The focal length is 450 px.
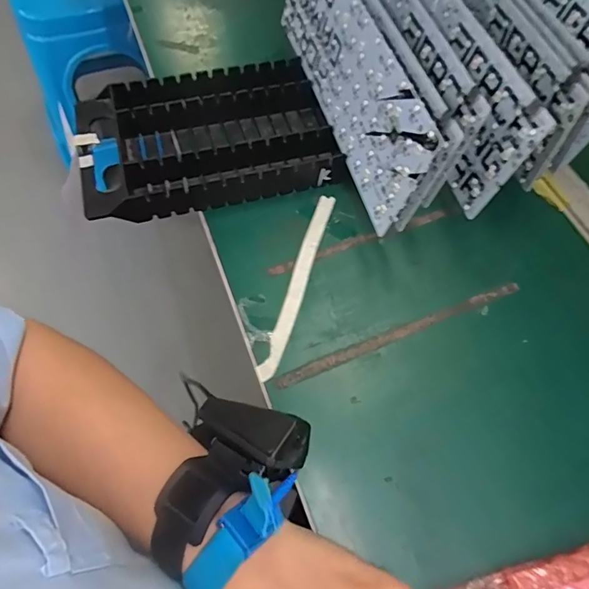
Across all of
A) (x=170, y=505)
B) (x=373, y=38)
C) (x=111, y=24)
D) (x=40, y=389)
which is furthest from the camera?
(x=111, y=24)

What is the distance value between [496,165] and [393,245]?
0.096 m

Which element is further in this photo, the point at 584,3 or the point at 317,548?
the point at 584,3

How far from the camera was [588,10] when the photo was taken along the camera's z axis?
345 mm

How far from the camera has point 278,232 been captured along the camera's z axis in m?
0.373

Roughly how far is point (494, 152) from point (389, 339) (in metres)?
0.154

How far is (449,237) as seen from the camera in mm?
372

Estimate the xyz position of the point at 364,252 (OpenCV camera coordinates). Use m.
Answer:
(0.058, -0.035, 0.371)

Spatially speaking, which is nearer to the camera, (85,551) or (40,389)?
(85,551)

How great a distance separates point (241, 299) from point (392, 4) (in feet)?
0.861

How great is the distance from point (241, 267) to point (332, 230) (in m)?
0.083

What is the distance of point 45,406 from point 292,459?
15.1 centimetres

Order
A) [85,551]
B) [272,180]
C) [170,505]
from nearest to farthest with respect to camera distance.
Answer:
[85,551] → [170,505] → [272,180]

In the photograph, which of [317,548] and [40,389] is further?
[40,389]

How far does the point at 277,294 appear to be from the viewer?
0.346 m

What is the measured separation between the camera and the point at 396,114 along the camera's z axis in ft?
0.999

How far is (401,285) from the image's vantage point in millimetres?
370

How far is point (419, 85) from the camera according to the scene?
301mm

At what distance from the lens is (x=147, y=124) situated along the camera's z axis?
0.405 m

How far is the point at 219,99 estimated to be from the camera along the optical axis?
40.5 cm

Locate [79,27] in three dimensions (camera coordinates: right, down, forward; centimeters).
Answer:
(-47.9, -59.3, 99.7)

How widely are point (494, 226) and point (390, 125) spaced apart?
0.129 metres

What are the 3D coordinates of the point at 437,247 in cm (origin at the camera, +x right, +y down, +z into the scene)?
(11.9, -3.9, 37.1)
